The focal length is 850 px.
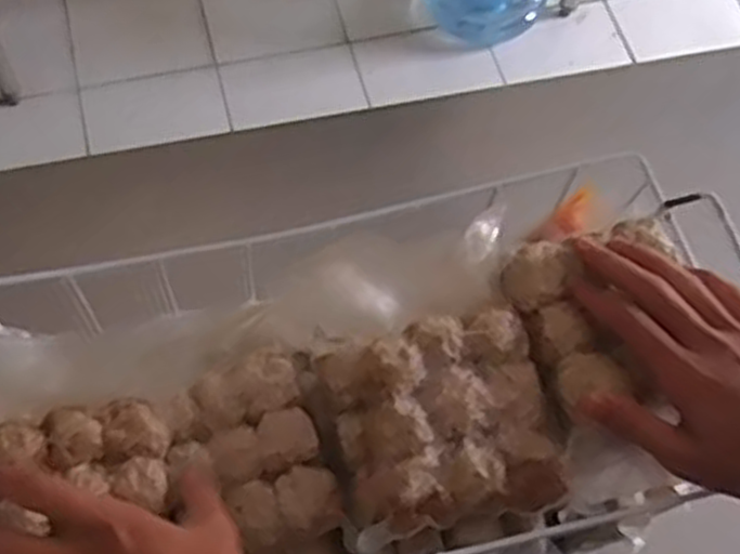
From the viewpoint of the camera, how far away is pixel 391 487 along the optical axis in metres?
0.49

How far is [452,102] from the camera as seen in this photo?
837 millimetres

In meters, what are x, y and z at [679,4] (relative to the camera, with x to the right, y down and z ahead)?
(0.686, -0.606, 1.987)

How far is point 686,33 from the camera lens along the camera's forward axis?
1.97m

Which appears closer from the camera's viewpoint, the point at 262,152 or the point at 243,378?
the point at 243,378

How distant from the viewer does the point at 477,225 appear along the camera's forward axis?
1.747ft

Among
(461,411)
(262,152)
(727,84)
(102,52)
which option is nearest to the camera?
(461,411)

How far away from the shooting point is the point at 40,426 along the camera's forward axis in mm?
488

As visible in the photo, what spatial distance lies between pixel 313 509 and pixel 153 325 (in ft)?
0.61

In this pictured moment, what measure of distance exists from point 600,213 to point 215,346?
0.30 meters

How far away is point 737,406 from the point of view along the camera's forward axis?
1.590ft

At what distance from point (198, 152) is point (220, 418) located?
338mm

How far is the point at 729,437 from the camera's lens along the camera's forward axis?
485 mm

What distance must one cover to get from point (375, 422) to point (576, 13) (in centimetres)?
167.7

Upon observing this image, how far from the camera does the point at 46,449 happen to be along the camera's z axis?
477 millimetres

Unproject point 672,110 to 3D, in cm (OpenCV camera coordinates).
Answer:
(28.5, -15.8, 84.4)

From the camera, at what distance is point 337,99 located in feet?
5.92

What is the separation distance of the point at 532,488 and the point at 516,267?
141mm

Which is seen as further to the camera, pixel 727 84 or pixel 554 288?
pixel 727 84

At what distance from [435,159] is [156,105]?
1.22 metres

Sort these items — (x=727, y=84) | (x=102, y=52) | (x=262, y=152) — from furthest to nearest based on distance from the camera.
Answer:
1. (x=102, y=52)
2. (x=727, y=84)
3. (x=262, y=152)

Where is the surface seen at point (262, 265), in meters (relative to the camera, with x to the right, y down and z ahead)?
(-0.080, -0.009, 0.631)

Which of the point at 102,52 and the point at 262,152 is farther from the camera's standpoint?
the point at 102,52
